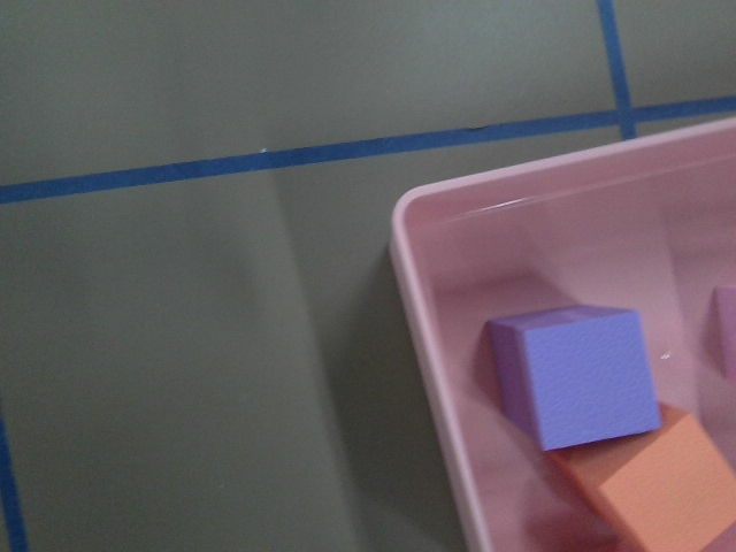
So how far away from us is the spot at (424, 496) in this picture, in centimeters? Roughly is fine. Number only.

32

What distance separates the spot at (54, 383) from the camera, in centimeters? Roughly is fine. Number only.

31

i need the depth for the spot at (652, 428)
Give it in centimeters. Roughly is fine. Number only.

27

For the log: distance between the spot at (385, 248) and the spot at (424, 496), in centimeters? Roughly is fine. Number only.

15

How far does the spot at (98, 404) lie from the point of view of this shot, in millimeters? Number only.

310

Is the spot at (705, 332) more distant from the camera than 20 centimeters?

yes

